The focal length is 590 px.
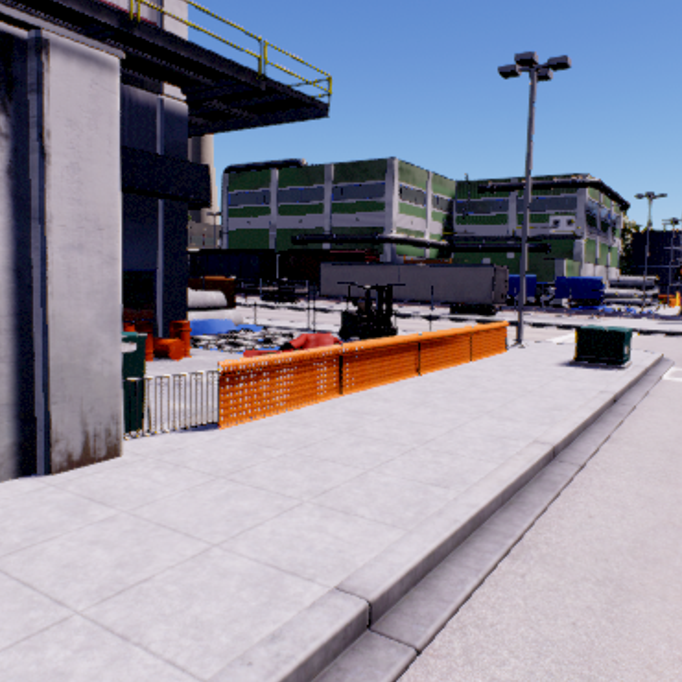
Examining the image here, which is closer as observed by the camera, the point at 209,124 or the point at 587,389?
the point at 587,389

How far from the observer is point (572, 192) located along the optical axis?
218ft

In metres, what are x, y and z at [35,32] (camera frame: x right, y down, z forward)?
(-3.21, -3.28, 6.41)

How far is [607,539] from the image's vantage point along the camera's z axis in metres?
5.98

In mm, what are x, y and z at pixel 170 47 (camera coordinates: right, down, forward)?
(-3885, -6777, 13743)

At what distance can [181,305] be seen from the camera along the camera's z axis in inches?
724

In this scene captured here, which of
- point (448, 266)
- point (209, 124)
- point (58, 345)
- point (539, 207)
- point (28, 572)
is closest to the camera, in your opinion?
point (28, 572)

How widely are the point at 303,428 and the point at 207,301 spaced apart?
53.6ft

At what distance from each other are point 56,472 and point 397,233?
5850 cm

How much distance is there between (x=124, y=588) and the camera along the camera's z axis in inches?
177

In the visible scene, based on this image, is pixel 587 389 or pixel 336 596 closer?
pixel 336 596

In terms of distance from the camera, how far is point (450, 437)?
28.8 feet

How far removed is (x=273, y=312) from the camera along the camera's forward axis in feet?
138

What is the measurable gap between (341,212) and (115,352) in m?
59.9

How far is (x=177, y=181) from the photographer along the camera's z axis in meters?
16.4

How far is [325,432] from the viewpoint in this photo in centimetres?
900

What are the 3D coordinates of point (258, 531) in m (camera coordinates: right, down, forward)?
(-0.74, 1.75, 5.49)

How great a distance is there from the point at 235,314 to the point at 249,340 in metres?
5.45

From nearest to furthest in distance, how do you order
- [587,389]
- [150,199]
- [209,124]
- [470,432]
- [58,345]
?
[58,345], [470,432], [587,389], [150,199], [209,124]

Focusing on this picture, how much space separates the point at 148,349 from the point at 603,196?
7215 cm

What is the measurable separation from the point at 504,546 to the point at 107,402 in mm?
4937

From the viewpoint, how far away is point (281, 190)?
70.4 m

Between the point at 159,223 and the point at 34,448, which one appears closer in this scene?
the point at 34,448
